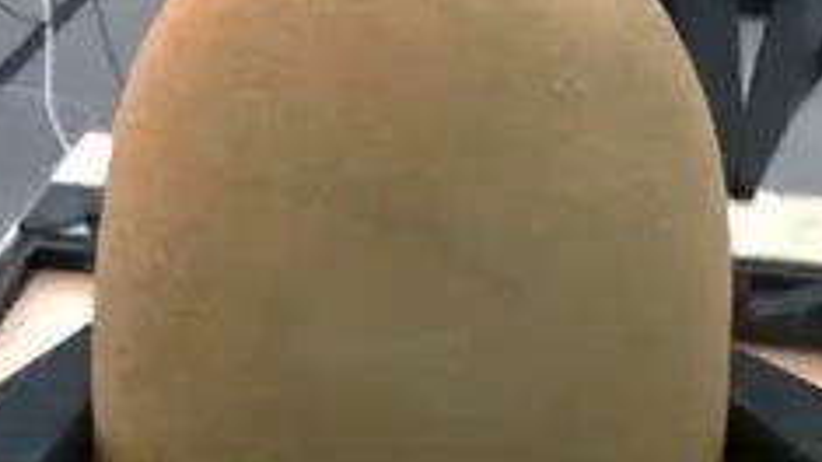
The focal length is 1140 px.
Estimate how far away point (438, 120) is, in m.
0.07
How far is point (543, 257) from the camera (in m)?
0.07
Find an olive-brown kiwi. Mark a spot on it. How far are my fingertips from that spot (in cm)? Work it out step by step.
Where the fingertips would meet: at (394, 379), depth ~ 11.0 cm
Olive-brown kiwi: at (414, 271), depth ~ 7.2 cm
Forward = object depth - fingertip depth = 7.2 - 11.0 = -3.8 cm
Right of the fingertips ~ -0.2 cm
Down from the fingertips ~ -1.3 cm
Distance = sqrt(forward**2 + right**2 + down**2) = sqrt((-3.8)**2 + (-0.2)**2 + (-1.3)**2) = 4.0 cm
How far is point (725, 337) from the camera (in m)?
0.08
